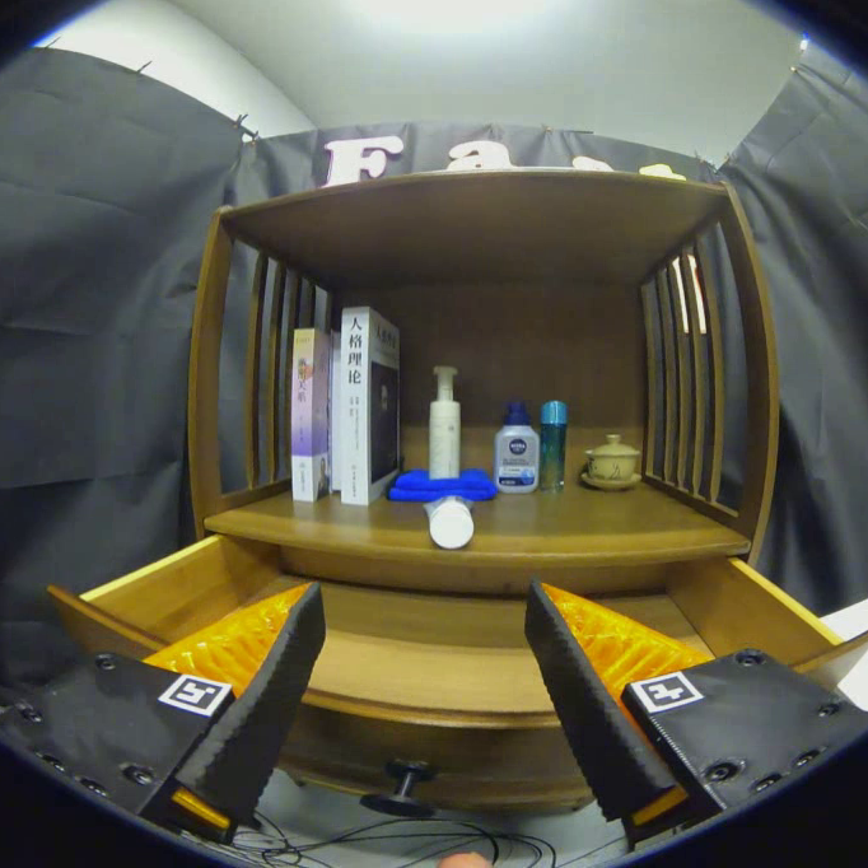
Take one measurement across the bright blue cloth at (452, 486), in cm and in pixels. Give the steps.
Actual size ≈ 13.1 cm
Edge pixels: (391, 486), (495, 486)
Size in pixels = 495 - 391 = 104 px
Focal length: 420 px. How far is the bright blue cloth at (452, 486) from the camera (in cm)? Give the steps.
Depth = focal length × actual size / size in pixels = 420 × 13.1 / 104 = 52.9 cm
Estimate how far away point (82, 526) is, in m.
0.610
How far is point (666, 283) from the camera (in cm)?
49.9
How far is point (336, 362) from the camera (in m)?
0.527
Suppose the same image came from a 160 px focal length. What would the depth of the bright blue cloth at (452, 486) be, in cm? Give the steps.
Depth = focal length × actual size / size in pixels = 160 × 13.1 / 104 = 20.2 cm
